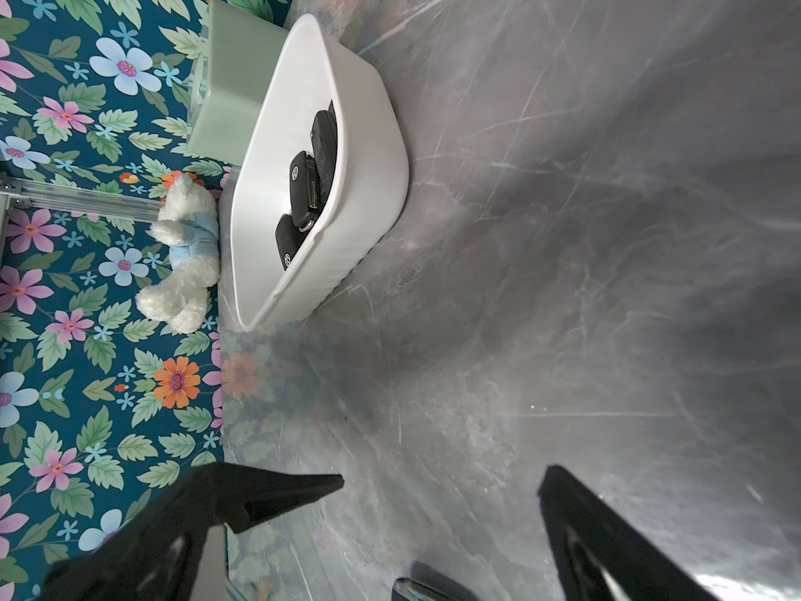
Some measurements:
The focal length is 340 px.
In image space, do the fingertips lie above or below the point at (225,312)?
below
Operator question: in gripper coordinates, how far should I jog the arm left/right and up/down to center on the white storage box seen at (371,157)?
right by 0.1 inches; up by 2.6 inches
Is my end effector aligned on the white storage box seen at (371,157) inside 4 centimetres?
no
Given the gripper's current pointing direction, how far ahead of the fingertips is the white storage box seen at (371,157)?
5.9 inches
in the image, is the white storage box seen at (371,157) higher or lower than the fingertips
higher
